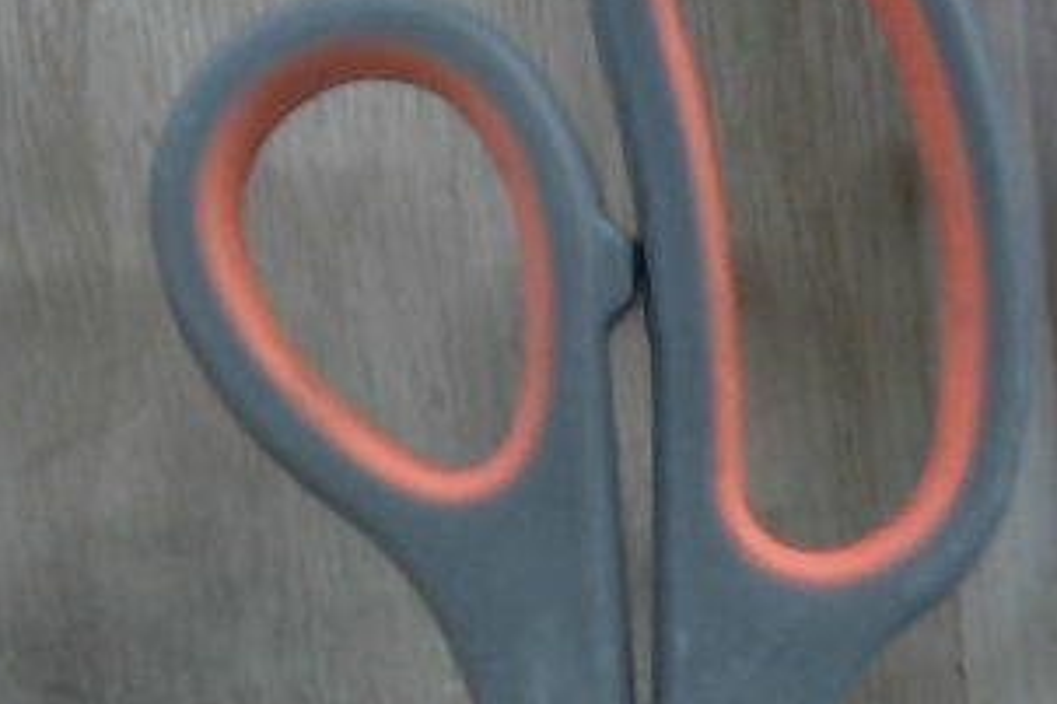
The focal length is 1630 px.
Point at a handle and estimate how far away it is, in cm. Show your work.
Position in the image: (771, 625)
Edge pixels: (658, 417), (1024, 389)
Size in pixels = sqrt((1024 - 658)^2 + (417 - 389)^2) = 367 px
Real size ≈ 3.2 cm
Depth = focal length * real size / size in pixels = 1630 * 3.2 / 367 = 14.2 cm
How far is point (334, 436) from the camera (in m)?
0.14
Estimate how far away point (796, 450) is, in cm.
20.4
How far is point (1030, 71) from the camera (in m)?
0.18
